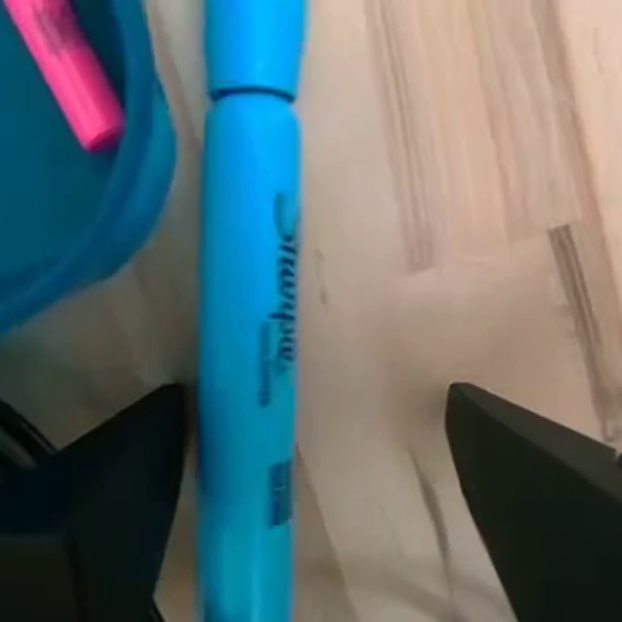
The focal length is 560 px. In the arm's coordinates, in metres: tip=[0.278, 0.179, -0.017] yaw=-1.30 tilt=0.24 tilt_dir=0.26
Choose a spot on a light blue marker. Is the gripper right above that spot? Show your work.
Light blue marker: pixel (251, 348)
Spot straight below the gripper: (322, 413)
Error right in the picture ≈ -0.013 m
Error up in the picture ≈ 0.017 m
Picture right, in the arm's axes = (cos(yaw), sin(yaw)) = (cos(-1.30), sin(-1.30)) = (0.267, -0.964)
Picture up, in the arm's axes = (-sin(yaw), cos(yaw)) = (0.964, 0.267)
Move = error right × picture right + error up × picture up = -0.013 × (0.267, -0.964) + 0.017 × (0.964, 0.267) = (0.013, 0.017) m
New position = tip + move = (0.278, 0.179) + (0.013, 0.017) = (0.291, 0.196) m
Length of the move = √(0.013² + 0.017²) = 0.021 m
Lined up (within 0.02 m)? 0.021 ≥ 0.02, so no
